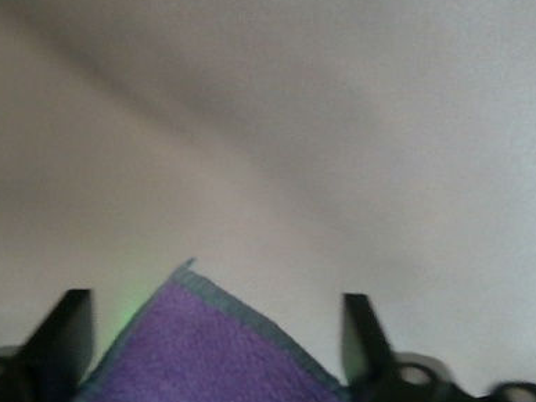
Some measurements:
1. How far to the side of the end effector does the towel seen at (201, 376) lie? Answer in cm.
left by 0.4
2. Tell me the distance from the camera to the towel seen at (201, 376). Answer in cm. Just the number.
15.1
